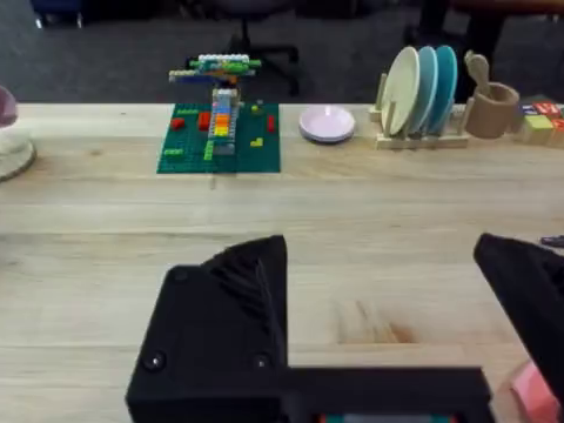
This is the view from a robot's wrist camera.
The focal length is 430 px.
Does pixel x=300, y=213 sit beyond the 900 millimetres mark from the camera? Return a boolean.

false

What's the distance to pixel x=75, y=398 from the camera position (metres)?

0.360

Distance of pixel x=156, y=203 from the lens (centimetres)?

52.0

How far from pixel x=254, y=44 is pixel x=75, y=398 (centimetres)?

256.4

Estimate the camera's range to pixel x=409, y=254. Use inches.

18.4

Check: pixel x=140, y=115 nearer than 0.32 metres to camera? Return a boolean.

false

